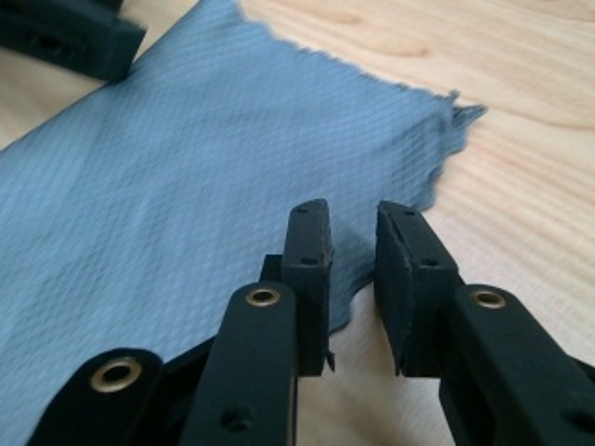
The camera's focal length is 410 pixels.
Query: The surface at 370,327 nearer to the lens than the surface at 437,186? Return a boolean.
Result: true
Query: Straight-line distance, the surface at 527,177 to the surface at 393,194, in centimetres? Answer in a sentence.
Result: Between the surface at 527,177 and the surface at 393,194, the distance is 4 centimeters.
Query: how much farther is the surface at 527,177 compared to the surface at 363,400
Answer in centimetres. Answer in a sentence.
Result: Along the optical axis, the surface at 527,177 lies beyond the surface at 363,400 by 3 centimeters.
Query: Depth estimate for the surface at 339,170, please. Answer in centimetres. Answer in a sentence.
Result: Looking through the camera, the surface at 339,170 is about 13 centimeters away.
